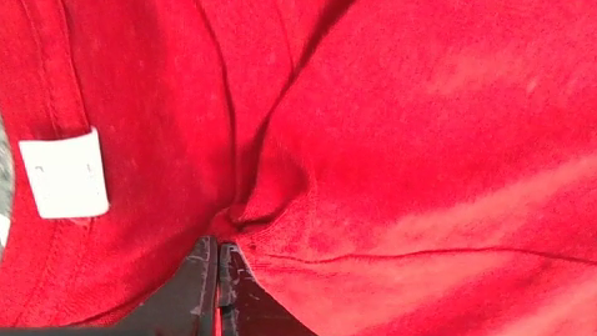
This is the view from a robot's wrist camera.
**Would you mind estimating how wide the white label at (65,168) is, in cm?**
2.1 cm

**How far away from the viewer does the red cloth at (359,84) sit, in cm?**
14.4 cm

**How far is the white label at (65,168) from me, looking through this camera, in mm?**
139 mm

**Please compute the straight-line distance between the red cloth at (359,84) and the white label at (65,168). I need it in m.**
0.089 m

